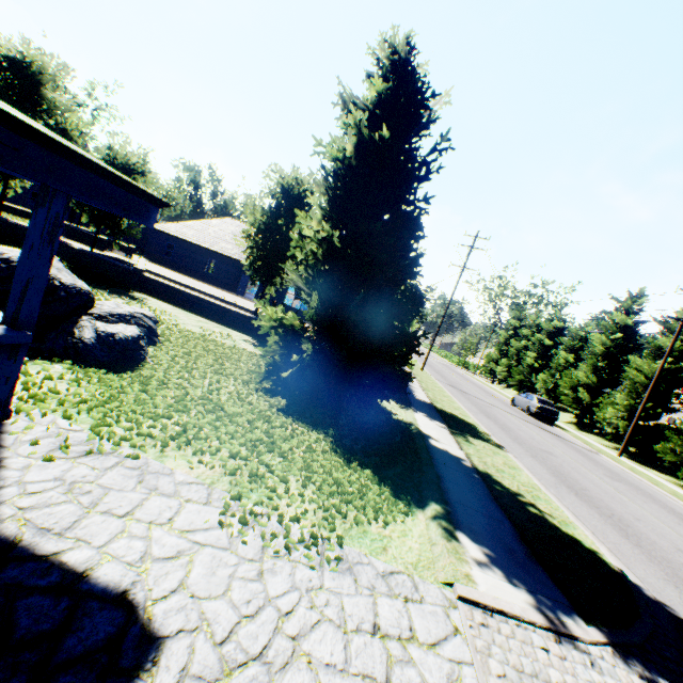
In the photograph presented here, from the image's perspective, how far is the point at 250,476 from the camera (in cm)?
453

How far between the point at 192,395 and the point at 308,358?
2687mm

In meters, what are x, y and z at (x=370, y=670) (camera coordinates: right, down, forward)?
(0.23, 2.55, 2.65)

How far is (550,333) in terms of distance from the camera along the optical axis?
3981cm

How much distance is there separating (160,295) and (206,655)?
15.7m

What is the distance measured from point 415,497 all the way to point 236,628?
3826 millimetres

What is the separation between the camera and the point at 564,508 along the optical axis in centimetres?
777

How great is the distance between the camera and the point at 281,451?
5.44m

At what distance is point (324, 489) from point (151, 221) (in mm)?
4164

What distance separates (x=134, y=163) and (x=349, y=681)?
2067cm

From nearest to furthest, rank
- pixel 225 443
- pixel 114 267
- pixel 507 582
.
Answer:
pixel 507 582, pixel 225 443, pixel 114 267

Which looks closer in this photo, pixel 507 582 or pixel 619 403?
pixel 507 582

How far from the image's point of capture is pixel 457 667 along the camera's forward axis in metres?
2.95

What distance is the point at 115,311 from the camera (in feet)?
26.7

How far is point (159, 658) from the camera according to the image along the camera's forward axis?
7.25 feet

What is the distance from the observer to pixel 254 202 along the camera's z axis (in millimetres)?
15836

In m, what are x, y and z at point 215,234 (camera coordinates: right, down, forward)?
(-13.97, -11.85, 37.72)

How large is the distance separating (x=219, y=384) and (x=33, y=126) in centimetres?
529

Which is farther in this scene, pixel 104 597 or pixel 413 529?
pixel 413 529

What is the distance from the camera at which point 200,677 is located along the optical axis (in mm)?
2197

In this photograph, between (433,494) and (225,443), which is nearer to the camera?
(225,443)

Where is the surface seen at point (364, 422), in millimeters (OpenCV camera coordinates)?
(587, 2063, 8742)

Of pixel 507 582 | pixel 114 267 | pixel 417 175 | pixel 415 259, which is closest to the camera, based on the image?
pixel 507 582
